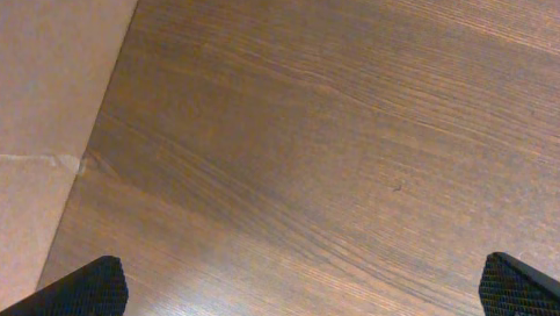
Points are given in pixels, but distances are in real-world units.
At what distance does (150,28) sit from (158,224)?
23.1cm

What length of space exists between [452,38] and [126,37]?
373mm

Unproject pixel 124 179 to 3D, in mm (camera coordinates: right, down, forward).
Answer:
(-180, 25, 454)

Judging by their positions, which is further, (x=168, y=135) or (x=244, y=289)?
(x=168, y=135)

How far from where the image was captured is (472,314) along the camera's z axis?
0.351 metres

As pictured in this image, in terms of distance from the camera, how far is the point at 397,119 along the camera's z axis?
0.376m

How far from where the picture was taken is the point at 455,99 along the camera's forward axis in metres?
0.362

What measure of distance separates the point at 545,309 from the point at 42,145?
1.526 feet

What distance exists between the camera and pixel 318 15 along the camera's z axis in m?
0.401

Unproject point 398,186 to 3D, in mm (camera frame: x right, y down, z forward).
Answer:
(119, 28, 373)

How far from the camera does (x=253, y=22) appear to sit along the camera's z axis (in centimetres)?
42.0

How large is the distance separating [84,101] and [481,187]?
43.9cm

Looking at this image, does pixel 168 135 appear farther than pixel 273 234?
Yes

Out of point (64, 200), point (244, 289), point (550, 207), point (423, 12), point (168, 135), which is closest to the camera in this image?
point (550, 207)

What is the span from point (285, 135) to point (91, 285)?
0.327m

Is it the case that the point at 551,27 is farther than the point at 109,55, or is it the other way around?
the point at 109,55

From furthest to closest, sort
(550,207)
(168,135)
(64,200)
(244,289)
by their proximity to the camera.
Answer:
(64,200) > (168,135) > (244,289) > (550,207)

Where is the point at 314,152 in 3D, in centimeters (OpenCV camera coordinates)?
(3.7, -0.6, 39.6)

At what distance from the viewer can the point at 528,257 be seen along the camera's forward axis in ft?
1.114

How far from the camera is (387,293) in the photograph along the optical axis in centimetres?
37.1

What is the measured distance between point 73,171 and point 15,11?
7.57 inches

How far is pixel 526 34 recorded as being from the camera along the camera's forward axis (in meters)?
0.346

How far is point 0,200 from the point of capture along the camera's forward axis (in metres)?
0.399
